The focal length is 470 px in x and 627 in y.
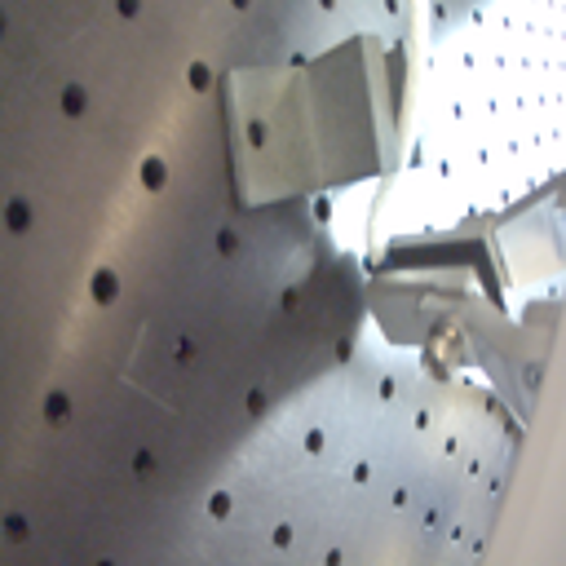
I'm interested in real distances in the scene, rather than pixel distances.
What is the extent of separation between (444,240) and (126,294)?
0.286 feet

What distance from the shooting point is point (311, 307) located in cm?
14.0

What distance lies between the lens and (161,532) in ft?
0.37

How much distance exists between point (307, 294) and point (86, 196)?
6.8 centimetres

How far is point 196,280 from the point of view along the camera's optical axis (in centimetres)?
11.8

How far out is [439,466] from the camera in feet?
0.60

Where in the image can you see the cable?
(409, 99)

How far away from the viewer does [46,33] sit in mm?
93

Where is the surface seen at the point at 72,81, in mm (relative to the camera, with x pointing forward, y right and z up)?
(98, -51, 36)

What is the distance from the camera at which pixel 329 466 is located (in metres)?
0.14

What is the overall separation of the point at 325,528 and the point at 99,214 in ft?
0.33

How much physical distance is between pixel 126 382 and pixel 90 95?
0.05 m

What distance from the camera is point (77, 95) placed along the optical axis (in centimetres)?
10.4

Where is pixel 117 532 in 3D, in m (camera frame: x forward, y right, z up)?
(0.105, -0.042, -0.046)

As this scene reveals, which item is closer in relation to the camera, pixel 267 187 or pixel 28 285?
pixel 28 285

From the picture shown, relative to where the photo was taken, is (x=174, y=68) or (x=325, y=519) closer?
(x=174, y=68)

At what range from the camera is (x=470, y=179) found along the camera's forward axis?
194 mm

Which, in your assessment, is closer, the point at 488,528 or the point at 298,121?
the point at 298,121
